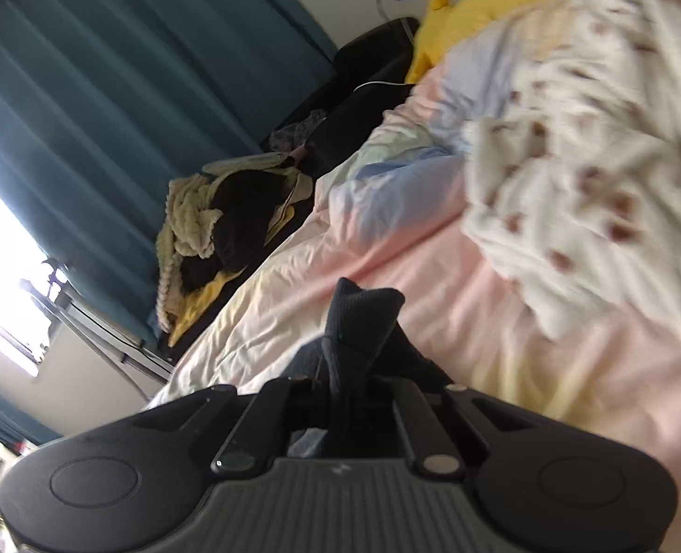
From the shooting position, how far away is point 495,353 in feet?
0.849

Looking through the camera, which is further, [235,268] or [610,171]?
[235,268]

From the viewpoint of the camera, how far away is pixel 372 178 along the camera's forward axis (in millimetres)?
447

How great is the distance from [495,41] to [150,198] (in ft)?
4.705

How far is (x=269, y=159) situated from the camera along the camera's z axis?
3.997 ft

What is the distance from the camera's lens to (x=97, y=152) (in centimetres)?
115.6

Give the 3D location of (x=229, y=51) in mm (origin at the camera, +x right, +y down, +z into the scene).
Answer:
(-509, -1037, 1298)

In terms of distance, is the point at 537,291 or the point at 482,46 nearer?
the point at 537,291

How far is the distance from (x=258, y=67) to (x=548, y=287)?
1.610m

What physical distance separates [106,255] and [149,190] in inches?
13.75

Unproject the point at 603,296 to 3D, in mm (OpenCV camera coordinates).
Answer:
(190, 14, 198)

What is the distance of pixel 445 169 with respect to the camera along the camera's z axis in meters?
0.386

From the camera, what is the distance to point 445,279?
348mm

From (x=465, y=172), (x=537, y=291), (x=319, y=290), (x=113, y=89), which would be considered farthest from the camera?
(x=113, y=89)

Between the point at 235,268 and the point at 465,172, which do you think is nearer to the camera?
the point at 465,172

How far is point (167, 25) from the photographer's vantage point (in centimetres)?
111.4

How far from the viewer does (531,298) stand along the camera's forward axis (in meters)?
0.255

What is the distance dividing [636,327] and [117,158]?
165.9 centimetres

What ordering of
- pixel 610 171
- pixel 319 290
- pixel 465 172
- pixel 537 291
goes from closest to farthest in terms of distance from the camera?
pixel 610 171
pixel 537 291
pixel 465 172
pixel 319 290

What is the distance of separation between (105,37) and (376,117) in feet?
4.216

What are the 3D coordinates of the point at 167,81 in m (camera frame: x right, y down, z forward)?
(-0.757, -0.861, 1.211)

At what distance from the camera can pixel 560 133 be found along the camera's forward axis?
0.253 metres

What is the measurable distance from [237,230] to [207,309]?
28.3 centimetres
